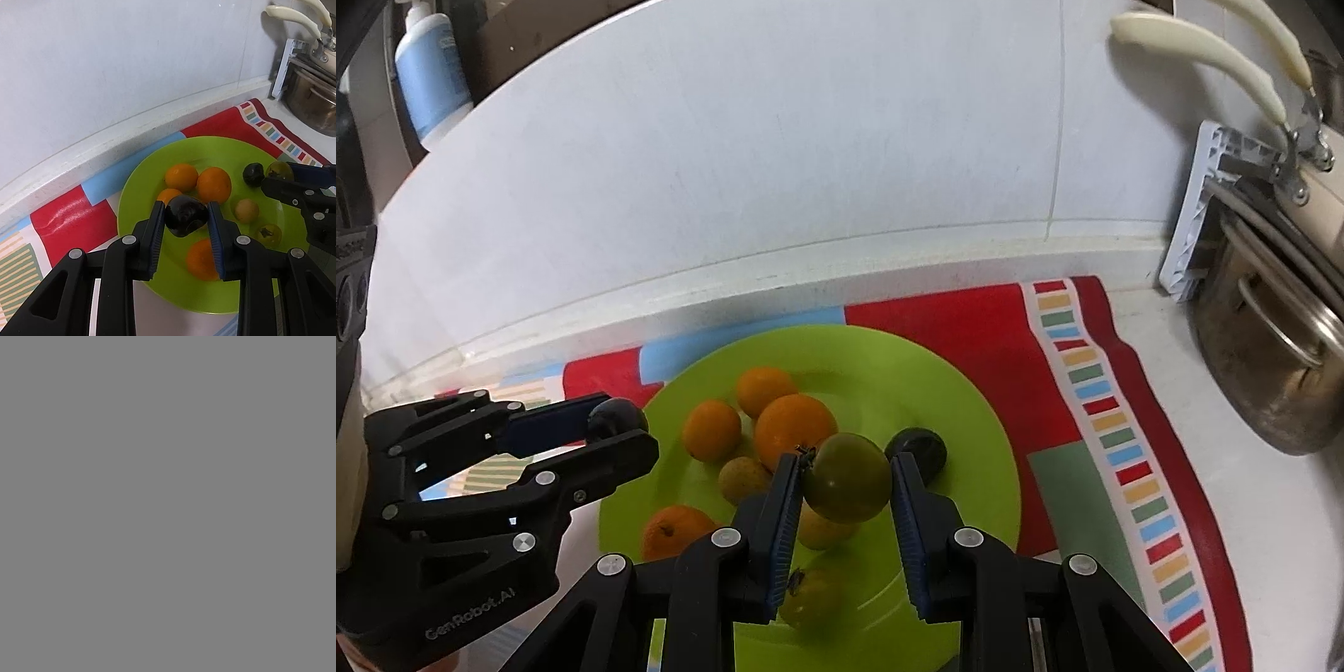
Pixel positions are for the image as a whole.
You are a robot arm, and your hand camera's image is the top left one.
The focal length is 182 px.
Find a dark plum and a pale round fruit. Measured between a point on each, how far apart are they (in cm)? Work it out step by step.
Dark plum: at (186, 216), depth ≈ 10.7 cm
Pale round fruit: at (246, 211), depth ≈ 17.5 cm
Difference across the image ≈ 6.6 cm
Depth difference = 17.5 - 10.7 = 6.8 cm
Straight-line distance = √(difference across the image² + depth difference²) = √(6.6² + 6.8²) = 9.5 cm
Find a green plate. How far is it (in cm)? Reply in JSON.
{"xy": [158, 166], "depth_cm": 21.9}
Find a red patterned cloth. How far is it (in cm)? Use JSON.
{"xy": [69, 216], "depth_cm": 17.3}
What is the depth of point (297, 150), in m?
0.280
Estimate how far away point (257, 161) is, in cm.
23.4
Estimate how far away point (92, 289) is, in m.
0.060
